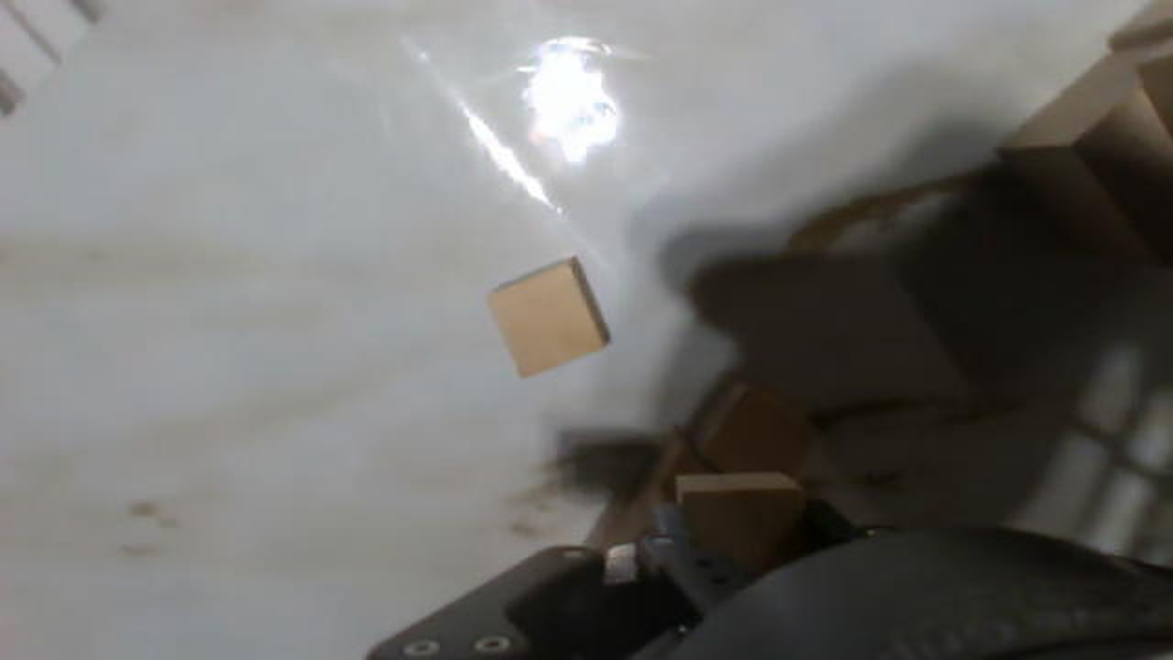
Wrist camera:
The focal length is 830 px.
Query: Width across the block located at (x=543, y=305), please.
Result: roughly 1.2 inches
